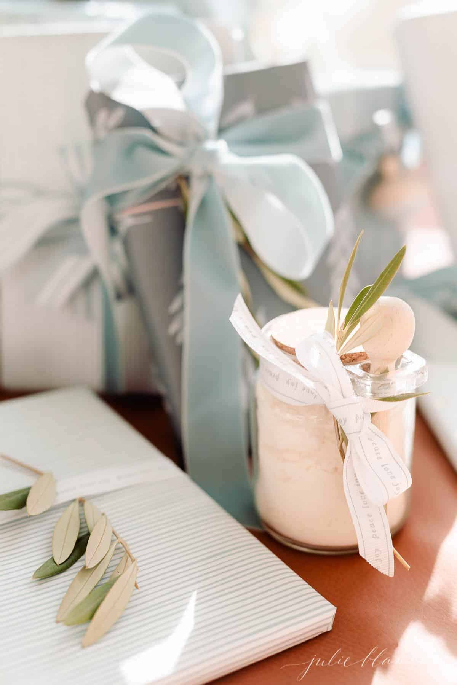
Input: How wide is the olive branch at 359,332, for grasping purposes?
1. 3 cm
2. 8 cm
3. 4 cm
4. 6 cm
Output: 3.
Input: Tell which of the ribbon bow at 208,233 and the clear glass jar is physically bigger.
1. the ribbon bow
2. the clear glass jar
Output: 1.
Input: Give an estimate of the overall length of the ribbon tail at 214,356.
1. 51 cm
2. 30 cm
3. 17 cm
Output: 3.
Input: Give an estimate of the distance between the ribbon tail at 214,356 and the ribbon bow at 208,233.
1. 13 cm
2. 6 cm
Output: 2.
Input: How much length does the olive branch at 359,332 have?
1. 27 cm
2. 13 cm
Output: 2.
Input: need width of the ribbon bow at 208,233
1. 25 cm
2. 104 cm
3. 51 cm
4. 12 cm
Output: 4.
Input: Given the ribbon bow at 208,233 and the olive branch at 359,332, return the one closer to the camera.
1. the olive branch
2. the ribbon bow
Output: 1.
